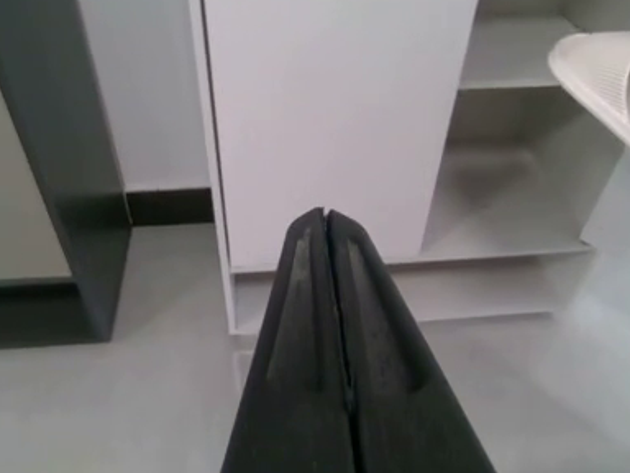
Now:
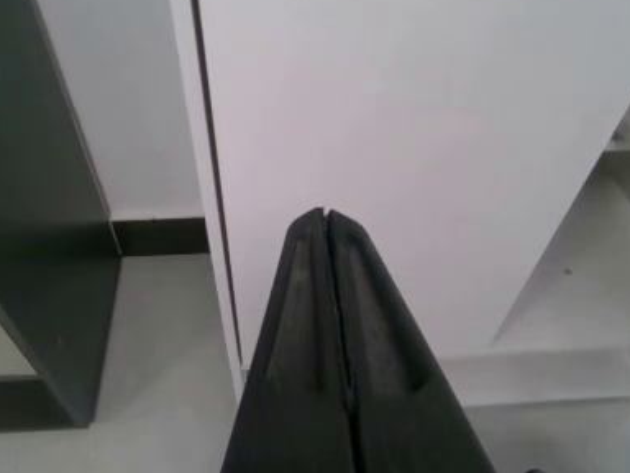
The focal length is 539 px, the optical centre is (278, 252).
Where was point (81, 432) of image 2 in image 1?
[103, 347]
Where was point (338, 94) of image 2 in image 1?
[286, 28]
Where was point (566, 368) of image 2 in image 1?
[494, 291]
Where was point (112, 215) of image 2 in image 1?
[126, 187]
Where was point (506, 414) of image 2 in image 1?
[448, 330]
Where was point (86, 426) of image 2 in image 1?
[107, 342]
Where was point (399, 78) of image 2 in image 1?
[322, 17]
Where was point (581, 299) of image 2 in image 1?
[493, 222]
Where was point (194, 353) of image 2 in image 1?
[194, 294]
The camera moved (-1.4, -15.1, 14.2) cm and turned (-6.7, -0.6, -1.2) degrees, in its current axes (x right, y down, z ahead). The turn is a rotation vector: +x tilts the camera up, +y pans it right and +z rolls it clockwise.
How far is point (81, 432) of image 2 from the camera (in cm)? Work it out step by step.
Same point in image 1: (103, 347)
Lens distortion: small
Without the rotation = (103, 347) rotated by (6.7, 0.6, 1.2) degrees = (110, 279)
Disparity in y = 279 - 432 = -153 px
Pixels from centre = 279 - 252 = 27 px
Depth = (focal length * move down - pixels from centre * move ahead) / disparity = (539 * (-15.1) - 27 * 14.2) / (-153) = (-8138.9 - 383.4) / (-153) = -8522.3 / (-153) = 55.7 cm
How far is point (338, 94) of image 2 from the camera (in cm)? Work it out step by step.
Same point in image 1: (286, 28)
Lens distortion: small
Without the rotation = (286, 28) rotated by (6.7, 0.6, 1.2) degrees = (298, -50)
Disparity in y = -50 - 94 = -144 px
Pixels from centre = -50 - 252 = -302 px
Depth = (focal length * move down - pixels from centre * move ahead) / disparity = (539 * (-15.1) - (-302) * 14.2) / (-144) = (-8138.9 - (-4288.4)) / (-144) = -3850.5 / (-144) = 26.7 cm
